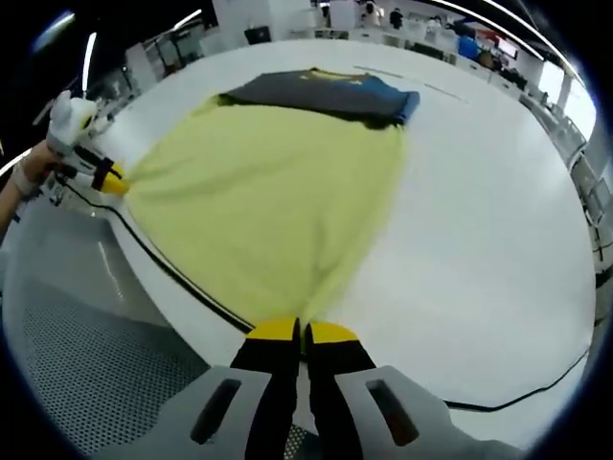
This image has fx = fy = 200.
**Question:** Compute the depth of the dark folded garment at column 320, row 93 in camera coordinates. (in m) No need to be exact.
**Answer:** It's 0.27 m away.

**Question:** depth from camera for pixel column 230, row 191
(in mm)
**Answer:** Around 182 mm.

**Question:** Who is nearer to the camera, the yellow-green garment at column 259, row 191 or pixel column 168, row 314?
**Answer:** Pixel column 168, row 314 is nearer the lens.

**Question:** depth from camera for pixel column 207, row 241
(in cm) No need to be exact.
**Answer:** Roughly 16 cm from the viewpoint.

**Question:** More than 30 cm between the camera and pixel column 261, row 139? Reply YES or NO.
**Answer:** NO

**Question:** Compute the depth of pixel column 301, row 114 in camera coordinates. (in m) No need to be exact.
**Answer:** It's about 0.24 m away.

